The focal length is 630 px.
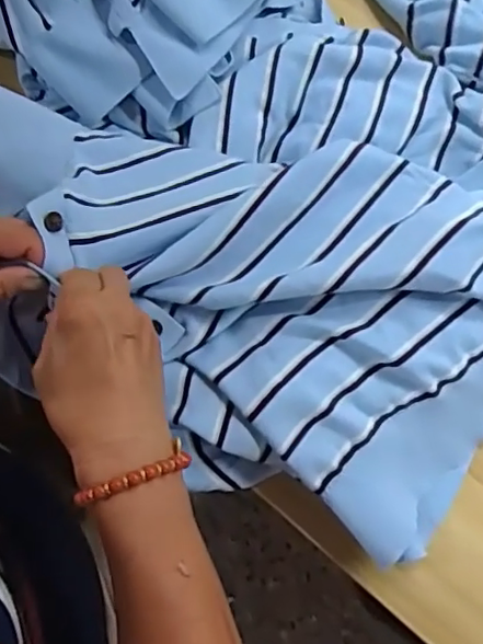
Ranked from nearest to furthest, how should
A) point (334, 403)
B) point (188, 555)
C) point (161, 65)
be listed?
1. point (188, 555)
2. point (334, 403)
3. point (161, 65)

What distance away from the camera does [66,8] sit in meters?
0.475

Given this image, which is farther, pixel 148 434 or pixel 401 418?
pixel 401 418

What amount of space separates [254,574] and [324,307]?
77.3 centimetres

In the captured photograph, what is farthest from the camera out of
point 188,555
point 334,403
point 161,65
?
point 161,65

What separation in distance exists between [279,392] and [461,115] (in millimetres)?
282

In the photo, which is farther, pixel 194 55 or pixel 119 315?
pixel 194 55

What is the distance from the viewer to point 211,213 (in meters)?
0.439

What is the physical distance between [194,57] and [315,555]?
2.868 ft

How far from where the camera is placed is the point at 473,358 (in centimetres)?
44.8

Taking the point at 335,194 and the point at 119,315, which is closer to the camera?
the point at 119,315

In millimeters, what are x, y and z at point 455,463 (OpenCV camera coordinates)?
(148, 98, 467)

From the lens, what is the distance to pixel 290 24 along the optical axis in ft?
1.763

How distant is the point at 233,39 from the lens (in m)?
0.506

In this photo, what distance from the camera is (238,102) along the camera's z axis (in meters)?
0.493

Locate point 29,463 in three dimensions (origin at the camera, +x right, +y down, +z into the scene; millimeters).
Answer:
(-175, 116, 519)

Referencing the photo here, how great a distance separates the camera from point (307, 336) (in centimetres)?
44.5

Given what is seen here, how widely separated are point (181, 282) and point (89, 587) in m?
0.259

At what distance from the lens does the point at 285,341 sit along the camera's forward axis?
447 mm

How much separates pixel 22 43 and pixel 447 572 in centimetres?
50.0

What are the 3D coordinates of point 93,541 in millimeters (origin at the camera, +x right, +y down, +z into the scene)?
(-121, 178, 521)

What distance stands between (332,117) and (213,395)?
0.246 m

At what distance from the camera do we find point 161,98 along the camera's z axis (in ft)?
1.621
